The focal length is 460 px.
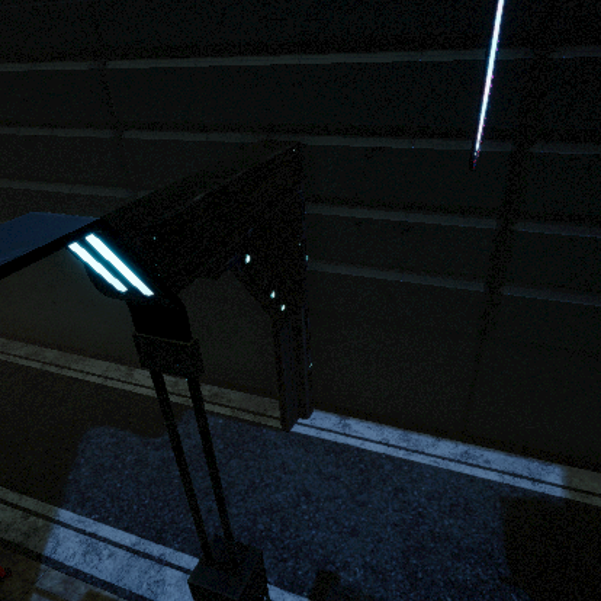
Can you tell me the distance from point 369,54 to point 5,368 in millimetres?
10163

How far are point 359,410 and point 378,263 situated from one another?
3296 millimetres

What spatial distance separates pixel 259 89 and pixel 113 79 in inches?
93.1

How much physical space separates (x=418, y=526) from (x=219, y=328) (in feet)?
16.6

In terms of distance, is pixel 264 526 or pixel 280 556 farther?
pixel 264 526

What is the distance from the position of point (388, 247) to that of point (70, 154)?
18.4 ft

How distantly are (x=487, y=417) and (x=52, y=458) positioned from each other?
7753 millimetres

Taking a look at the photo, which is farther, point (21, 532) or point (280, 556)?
point (21, 532)

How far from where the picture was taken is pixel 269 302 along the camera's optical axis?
6.83 metres

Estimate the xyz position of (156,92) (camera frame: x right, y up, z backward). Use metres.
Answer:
(-2.08, 2.98, -7.10)

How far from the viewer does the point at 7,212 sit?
374 inches

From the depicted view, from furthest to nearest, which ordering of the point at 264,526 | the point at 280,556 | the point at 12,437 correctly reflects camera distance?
1. the point at 12,437
2. the point at 264,526
3. the point at 280,556

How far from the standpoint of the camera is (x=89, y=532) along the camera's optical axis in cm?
683

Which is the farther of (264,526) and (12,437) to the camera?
(12,437)

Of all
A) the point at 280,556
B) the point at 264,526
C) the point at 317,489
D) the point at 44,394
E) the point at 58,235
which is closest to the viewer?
the point at 58,235

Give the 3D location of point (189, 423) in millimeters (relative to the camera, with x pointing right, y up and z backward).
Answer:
(-2139, -2397, -8839)

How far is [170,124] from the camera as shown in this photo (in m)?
7.32

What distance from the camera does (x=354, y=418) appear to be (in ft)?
28.6

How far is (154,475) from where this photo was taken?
7.74 meters

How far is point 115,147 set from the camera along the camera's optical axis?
7.88m

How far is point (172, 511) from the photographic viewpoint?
708cm

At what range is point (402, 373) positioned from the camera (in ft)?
26.4

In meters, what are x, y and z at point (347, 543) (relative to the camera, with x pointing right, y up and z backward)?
(0.70, -3.55, -6.44)
